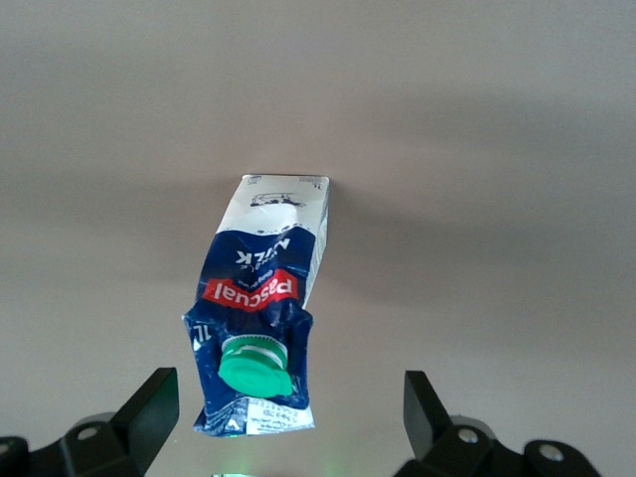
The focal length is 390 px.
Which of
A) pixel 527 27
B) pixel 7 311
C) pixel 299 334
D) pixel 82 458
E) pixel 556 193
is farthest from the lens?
pixel 7 311

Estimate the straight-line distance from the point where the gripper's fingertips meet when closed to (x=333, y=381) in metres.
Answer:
0.311

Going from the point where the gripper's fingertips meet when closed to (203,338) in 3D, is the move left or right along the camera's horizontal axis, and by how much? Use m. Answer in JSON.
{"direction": "left", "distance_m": 0.043}

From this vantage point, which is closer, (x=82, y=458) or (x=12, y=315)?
(x=82, y=458)

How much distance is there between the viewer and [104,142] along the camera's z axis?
12.63 inches

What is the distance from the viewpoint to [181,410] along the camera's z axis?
49.5cm

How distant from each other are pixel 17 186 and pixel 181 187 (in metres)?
0.151

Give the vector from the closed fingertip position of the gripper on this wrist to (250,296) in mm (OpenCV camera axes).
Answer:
(-25, -30, 36)

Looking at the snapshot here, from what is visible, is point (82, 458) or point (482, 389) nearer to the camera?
point (82, 458)

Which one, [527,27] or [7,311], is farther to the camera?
[7,311]

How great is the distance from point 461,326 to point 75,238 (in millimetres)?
400

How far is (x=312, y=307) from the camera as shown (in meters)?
0.401

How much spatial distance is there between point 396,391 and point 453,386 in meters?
0.068

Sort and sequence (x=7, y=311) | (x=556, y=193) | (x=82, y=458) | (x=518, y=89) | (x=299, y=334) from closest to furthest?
1. (x=82, y=458)
2. (x=299, y=334)
3. (x=518, y=89)
4. (x=556, y=193)
5. (x=7, y=311)

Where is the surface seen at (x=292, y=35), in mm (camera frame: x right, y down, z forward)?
(-20, -148, 277)

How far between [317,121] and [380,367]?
0.284 metres

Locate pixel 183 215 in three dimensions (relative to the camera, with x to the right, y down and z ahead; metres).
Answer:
(-0.126, -0.023, 0.353)

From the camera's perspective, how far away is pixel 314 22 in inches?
10.72

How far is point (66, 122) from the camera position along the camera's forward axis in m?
0.314

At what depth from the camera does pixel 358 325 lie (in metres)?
0.410

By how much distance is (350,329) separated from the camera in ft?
1.357

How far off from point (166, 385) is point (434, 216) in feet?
0.886

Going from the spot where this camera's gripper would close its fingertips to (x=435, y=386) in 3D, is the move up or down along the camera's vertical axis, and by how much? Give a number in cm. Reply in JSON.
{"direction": "down", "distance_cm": 11.3}

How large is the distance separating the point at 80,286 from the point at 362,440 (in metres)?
0.393

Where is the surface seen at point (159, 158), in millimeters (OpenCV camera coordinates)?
(-137, -70, 327)

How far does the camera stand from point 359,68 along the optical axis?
286mm

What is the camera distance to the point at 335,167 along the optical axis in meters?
0.326
